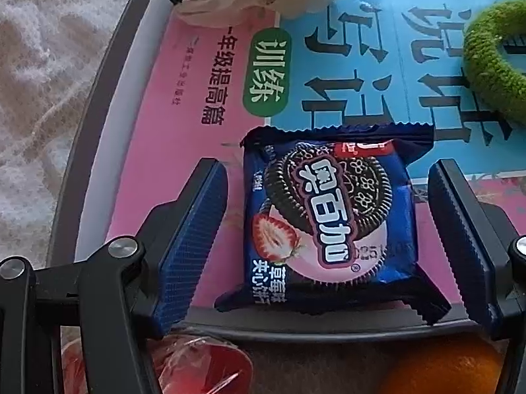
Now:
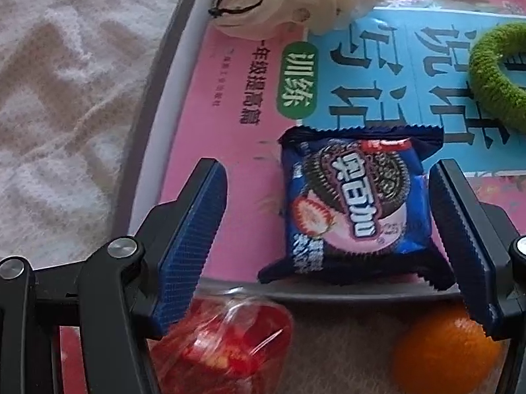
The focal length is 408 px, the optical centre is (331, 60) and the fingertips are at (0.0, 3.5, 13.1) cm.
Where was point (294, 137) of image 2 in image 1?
[259, 139]
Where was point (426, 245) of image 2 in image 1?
[411, 273]
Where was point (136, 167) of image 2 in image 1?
[84, 177]
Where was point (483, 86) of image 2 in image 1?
[480, 73]
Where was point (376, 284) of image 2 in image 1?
[353, 314]
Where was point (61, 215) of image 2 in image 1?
[15, 229]
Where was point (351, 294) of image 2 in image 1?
[320, 332]
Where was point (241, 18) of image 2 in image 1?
[203, 4]
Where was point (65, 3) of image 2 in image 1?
out of view
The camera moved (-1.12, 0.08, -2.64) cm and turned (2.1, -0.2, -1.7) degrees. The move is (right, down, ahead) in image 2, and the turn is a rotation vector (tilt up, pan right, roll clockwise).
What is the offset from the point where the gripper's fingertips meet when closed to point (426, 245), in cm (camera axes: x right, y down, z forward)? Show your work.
Match in image 1: (411, 273)
Lens distortion: noticeable, but triangulation still works here
With the camera's turn undone = (411, 273) rotated by (-2.1, 0.2, 1.7) degrees = (407, 295)
Shift in y = 295 − 245 = 50 px
Pixels from centre = 295 − 60 = 235 px
Depth = (focal length × move down − pixels from centre × move ahead) / shift = (408 × 0.08 − 235 × (-2.64)) / 50 = (32.64 − (-620.4)) / 50 = 653.04 / 50 = 13.1 cm
Right of the camera ≈ 3.4 cm
Down from the camera ≈ 6.5 cm
From the fingertips = (right, down, depth) − fingertips = (3.4, 6.5, 13.1) − (0.0, 3.5, 13.1) = (3.4, 3.0, 0.0) cm
Is that point where the fingertips would close? no
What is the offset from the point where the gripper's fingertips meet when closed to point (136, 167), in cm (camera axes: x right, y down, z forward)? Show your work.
Match in image 1: (84, 177)
Lens distortion: too large to triangulate
Depth by eye ≈ 14.6 cm
Right of the camera ≈ -7.8 cm
Down from the camera ≈ 4.3 cm
From the fingertips = (right, down, depth) − fingertips = (-7.8, 4.3, 14.6) − (0.0, 3.5, 13.1) = (-7.8, 0.8, 1.5) cm
Is that point where the fingertips would close? no
